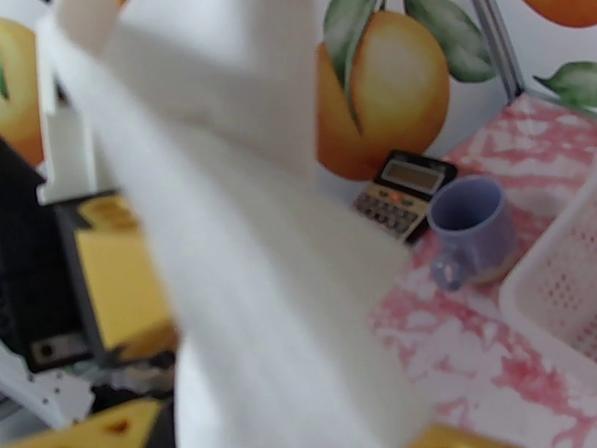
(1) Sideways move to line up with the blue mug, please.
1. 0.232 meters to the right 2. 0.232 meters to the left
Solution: 1.
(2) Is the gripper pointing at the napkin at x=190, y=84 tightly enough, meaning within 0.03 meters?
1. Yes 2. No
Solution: 2.
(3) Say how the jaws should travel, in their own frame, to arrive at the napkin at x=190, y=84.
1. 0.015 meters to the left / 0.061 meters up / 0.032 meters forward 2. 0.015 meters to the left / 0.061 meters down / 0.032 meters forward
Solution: 1.
